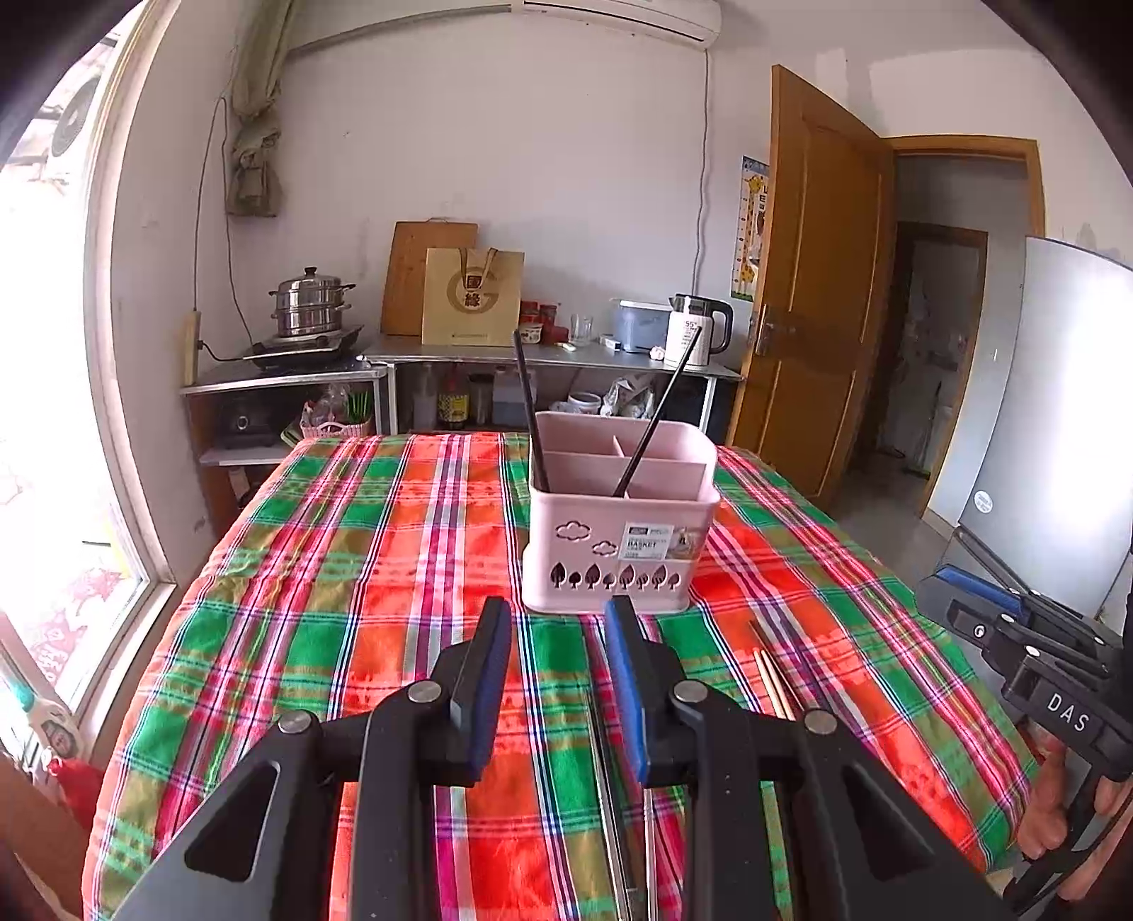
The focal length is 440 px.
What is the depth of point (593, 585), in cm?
34.9
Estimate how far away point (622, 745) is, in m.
0.244
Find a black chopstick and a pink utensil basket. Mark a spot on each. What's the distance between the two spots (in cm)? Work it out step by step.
Black chopstick: at (623, 484), depth ≈ 33.2 cm
Pink utensil basket: at (595, 545), depth ≈ 32.9 cm
Offset across the image ≈ 5.1 cm
Depth offset = 33.2 − 32.9 = 0.3 cm
Straight-line distance = √(offset across the image² + depth offset²) = √(5.1² + 0.3²) = 5.1 cm
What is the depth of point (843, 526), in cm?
201.7
